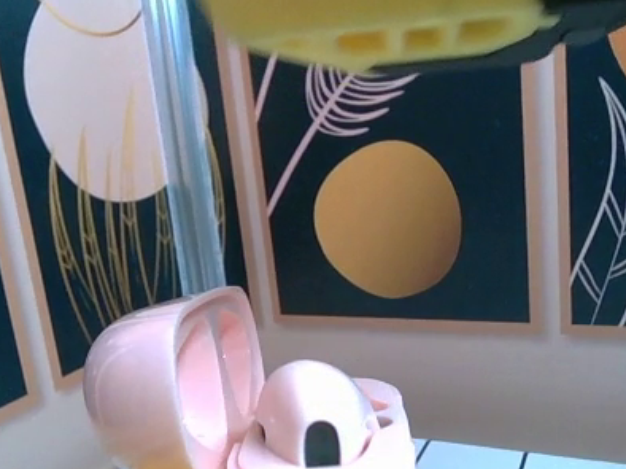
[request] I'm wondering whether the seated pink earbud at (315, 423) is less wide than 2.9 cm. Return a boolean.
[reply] true
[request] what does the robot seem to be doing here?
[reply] putting an earbud in its case or taking one out
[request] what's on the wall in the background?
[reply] there are dark framed-looking art prints with gold and pale pink shapes and plant designs on a light wall.
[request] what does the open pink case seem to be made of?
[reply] glossy plastic
